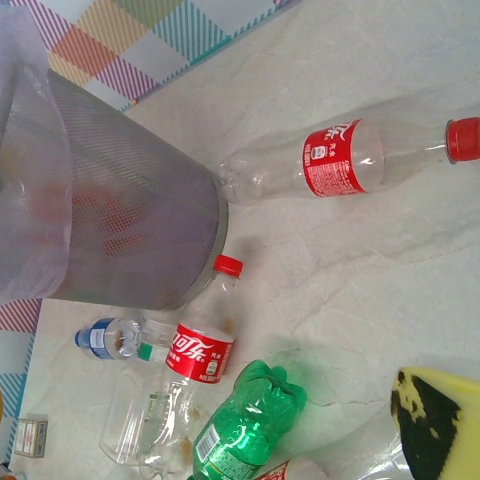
Pushing it away from the image centre, which direction does the red-labelled bottle at x=363, y=155 go: right or left?
A: right
B: left
A

Which side of the red-labelled bottle at x=363, y=155 would I tap, right or left as seen in the image, to move it farther from the red cap at x=467, y=139?
A: left
B: right
B

A graduated filter darkens the photo progressively toward its top edge. Which of the green bottle at x=245, y=429 or the red cap at x=467, y=139 gets darkened more?
A: the green bottle
B: the red cap
B

A curtain drawn sideways across the camera's view hides the green bottle at x=245, y=429 sooner than the red cap at x=467, y=139. Was it drawn from the right or left?
A: right
B: left
B

With a gradient filter shading the upper part of the frame, which of the red-labelled bottle at x=363, y=155 or the green bottle at x=245, y=429 receives heavier shading?
A: the red-labelled bottle
B: the green bottle
A

Coming at the green bottle at x=245, y=429 from the side opposite the gripper: is that from the right or left in the image?
A: left
B: right
B

